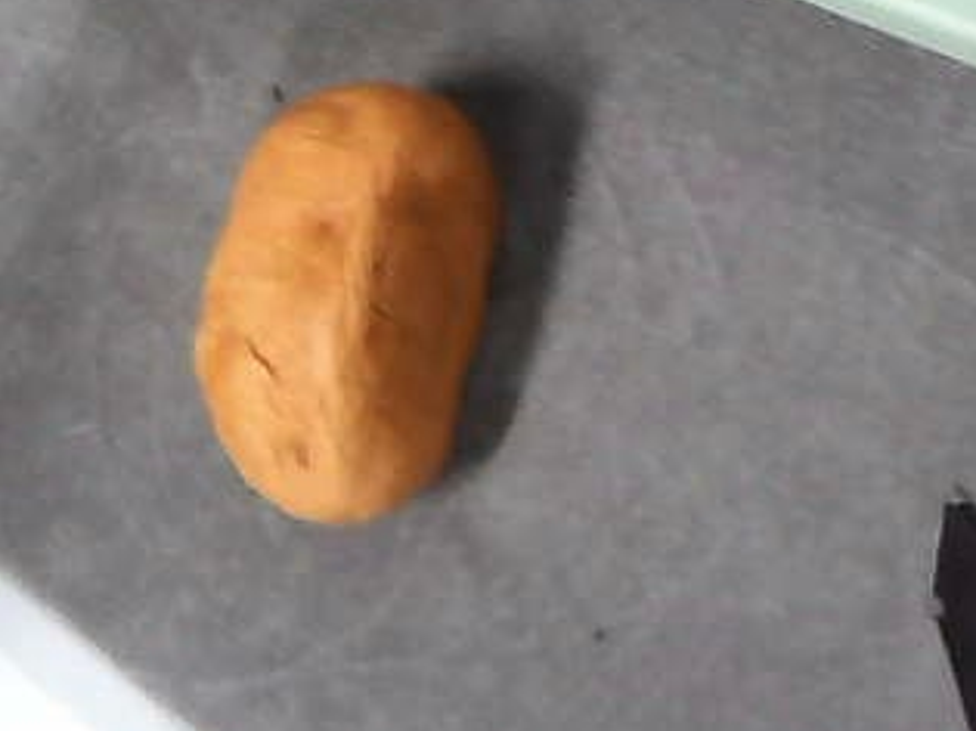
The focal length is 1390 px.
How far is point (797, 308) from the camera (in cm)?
28.0
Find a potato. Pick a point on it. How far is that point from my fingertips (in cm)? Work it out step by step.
Where the fingertips would meet: pixel (429, 557), depth: about 12.3 cm
Potato: pixel (348, 274), depth: about 27.3 cm
Forward = object depth - fingertip depth = 27.3 - 12.3 = 15.0 cm
Right of the fingertips: about -1.5 cm
Down from the fingertips: about -1.9 cm
Distance = sqrt(forward^2 + right^2 + down^2) = sqrt(15.0^2 + (-1.5)^2 + (-1.9)^2) = 15.2 cm
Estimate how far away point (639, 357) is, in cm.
29.4
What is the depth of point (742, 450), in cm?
28.1
